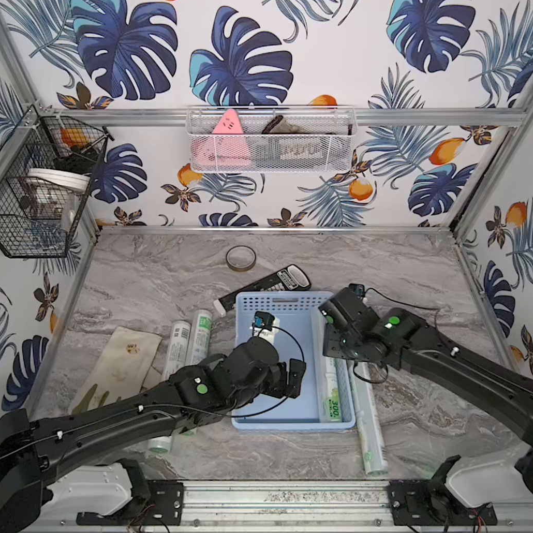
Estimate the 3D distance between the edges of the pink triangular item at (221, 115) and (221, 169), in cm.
12.2
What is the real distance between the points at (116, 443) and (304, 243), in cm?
85.5
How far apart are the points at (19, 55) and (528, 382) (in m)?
1.115
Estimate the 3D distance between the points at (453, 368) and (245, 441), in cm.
50.3
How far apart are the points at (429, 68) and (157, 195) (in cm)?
80.2
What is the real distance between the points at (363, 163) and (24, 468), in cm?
102.3
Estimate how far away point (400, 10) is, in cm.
79.6
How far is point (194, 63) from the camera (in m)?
0.874
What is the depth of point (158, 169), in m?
1.117
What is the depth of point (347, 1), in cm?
78.3
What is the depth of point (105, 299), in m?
1.074
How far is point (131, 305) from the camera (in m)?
1.059
